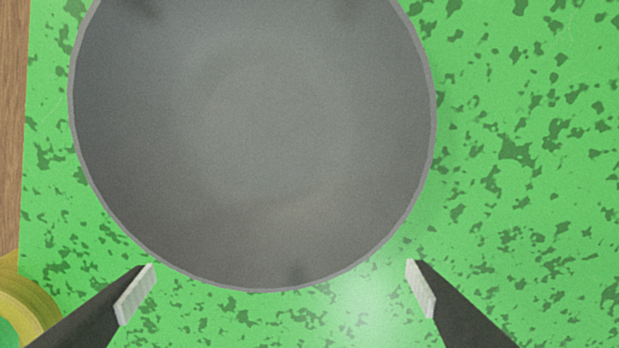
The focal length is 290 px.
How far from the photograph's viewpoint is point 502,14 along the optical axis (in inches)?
6.64

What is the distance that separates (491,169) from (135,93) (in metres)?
0.229

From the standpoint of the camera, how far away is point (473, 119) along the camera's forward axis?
18.7cm

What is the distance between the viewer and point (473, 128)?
189 millimetres

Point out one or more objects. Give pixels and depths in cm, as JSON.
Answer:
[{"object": "bowl", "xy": [253, 131], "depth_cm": 18.9}]

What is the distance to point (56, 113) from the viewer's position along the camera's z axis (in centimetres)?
19.3

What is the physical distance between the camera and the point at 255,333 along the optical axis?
0.244 meters

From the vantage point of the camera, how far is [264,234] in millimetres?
195

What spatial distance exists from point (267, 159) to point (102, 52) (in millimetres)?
103

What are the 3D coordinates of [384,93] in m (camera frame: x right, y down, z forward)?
(0.042, -0.045, 0.161)

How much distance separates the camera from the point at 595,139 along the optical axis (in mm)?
189

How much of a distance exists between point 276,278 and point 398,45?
0.146 m

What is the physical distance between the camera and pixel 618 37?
171 mm

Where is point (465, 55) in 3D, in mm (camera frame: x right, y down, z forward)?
(95, -72, 176)

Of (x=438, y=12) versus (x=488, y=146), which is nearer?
(x=438, y=12)

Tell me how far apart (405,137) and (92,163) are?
0.557 feet

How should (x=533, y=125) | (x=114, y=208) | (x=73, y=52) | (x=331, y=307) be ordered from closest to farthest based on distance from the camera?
(x=73, y=52), (x=114, y=208), (x=533, y=125), (x=331, y=307)
